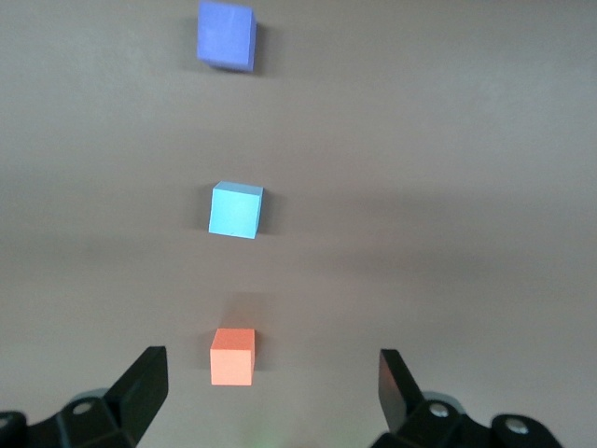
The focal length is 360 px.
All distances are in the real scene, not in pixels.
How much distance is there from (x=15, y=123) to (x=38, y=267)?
0.209 metres

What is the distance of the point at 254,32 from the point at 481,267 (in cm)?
47.9

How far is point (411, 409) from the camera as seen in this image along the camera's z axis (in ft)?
0.371

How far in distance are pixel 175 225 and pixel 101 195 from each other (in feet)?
0.368

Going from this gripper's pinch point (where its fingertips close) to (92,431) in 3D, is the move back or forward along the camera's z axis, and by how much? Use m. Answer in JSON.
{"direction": "back", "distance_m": 0.065}

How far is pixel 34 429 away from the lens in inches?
4.11

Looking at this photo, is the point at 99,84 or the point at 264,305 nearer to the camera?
the point at 99,84

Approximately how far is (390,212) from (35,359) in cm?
61.7

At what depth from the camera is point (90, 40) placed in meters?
0.460

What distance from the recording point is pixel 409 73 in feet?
1.597

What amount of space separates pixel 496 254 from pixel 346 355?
29.2 centimetres

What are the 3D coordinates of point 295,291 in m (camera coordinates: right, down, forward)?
(-0.009, 0.104, 0.570)

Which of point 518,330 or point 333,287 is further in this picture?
point 518,330

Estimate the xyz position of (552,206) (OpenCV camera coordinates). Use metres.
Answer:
(0.386, -0.029, 0.548)

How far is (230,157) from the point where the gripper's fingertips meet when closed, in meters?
0.389

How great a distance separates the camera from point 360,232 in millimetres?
547

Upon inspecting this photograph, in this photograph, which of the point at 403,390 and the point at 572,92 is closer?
the point at 403,390

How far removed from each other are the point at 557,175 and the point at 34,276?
2.640 feet

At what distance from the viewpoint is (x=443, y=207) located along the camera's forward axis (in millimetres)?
541

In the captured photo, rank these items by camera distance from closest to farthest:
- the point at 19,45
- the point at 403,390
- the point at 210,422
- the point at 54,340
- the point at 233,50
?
the point at 403,390
the point at 233,50
the point at 19,45
the point at 54,340
the point at 210,422

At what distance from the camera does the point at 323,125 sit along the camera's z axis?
50.2cm

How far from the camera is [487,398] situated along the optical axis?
645 millimetres

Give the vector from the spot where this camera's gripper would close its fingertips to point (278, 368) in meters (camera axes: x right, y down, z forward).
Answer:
(-0.027, 0.182, 0.446)

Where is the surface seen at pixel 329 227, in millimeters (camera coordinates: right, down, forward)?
(43, 3, 543)

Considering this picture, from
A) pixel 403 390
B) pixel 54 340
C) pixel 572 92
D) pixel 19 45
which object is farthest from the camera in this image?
pixel 54 340

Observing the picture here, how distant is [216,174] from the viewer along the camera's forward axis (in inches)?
20.29

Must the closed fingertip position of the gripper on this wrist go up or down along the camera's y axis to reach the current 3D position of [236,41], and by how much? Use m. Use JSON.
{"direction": "up", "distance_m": 0.272}
